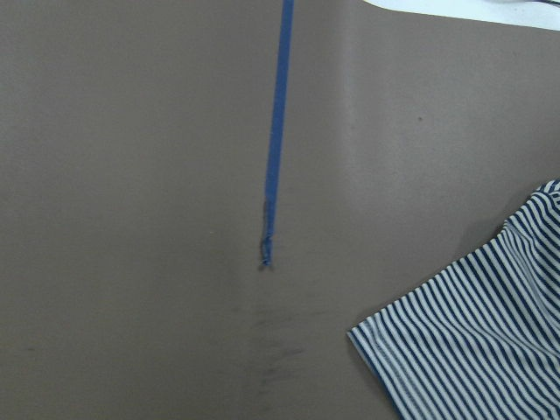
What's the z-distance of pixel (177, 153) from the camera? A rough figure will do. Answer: ~32 cm
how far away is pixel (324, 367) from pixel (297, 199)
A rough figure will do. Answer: ~12 cm
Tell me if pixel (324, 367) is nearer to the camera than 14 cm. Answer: No
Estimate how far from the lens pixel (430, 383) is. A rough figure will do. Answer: ~28 cm
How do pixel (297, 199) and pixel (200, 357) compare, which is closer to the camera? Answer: Pixel (200, 357)
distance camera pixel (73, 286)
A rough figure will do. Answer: ~28 cm
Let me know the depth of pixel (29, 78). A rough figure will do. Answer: ~33 cm
